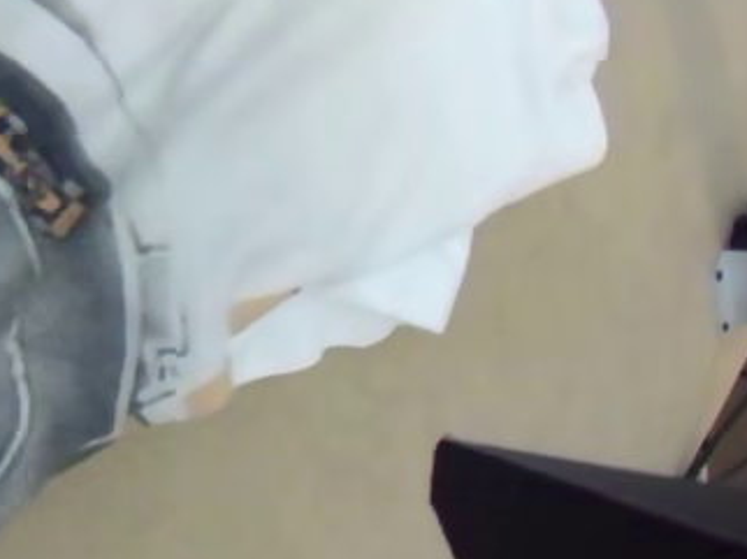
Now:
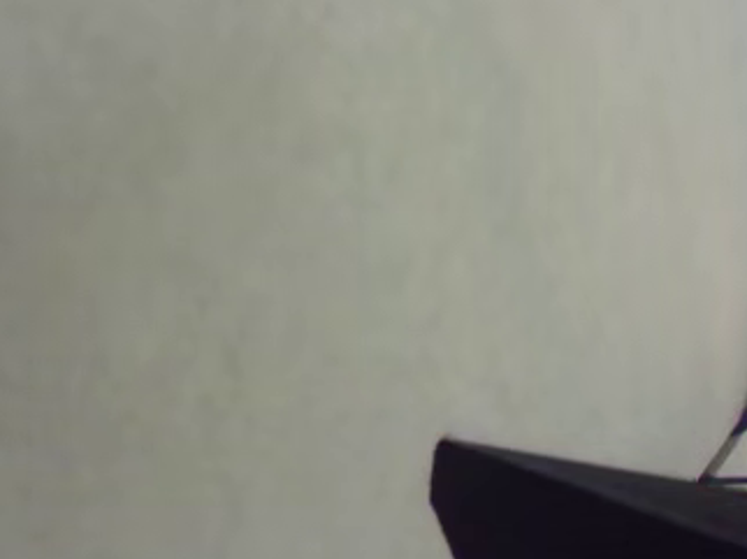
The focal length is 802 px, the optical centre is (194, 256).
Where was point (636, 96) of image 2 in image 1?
[455, 299]
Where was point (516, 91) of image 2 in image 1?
[244, 414]
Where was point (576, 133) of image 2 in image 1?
[352, 405]
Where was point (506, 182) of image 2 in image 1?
[244, 517]
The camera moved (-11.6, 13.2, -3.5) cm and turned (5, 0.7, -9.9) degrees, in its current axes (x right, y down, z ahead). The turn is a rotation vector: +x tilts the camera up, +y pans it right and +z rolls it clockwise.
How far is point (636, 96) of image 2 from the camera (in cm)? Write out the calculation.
Same point in image 1: (455, 299)
Lens distortion: too large to triangulate
Depth by eye: about 32.5 cm
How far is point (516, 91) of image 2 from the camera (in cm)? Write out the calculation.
Same point in image 1: (244, 414)
Lens distortion: too large to triangulate
Depth by eye: about 27.3 cm
